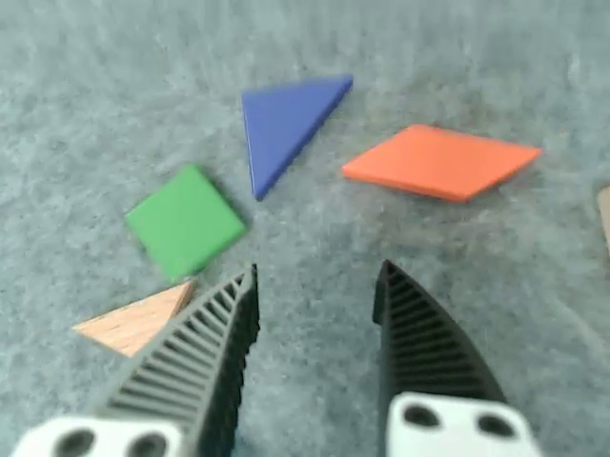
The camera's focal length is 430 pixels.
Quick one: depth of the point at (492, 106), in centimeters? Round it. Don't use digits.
Seventeen centimetres
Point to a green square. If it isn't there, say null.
(186, 219)
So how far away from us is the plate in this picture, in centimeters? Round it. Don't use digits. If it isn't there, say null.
null
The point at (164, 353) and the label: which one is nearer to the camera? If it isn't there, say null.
null
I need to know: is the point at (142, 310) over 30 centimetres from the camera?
No
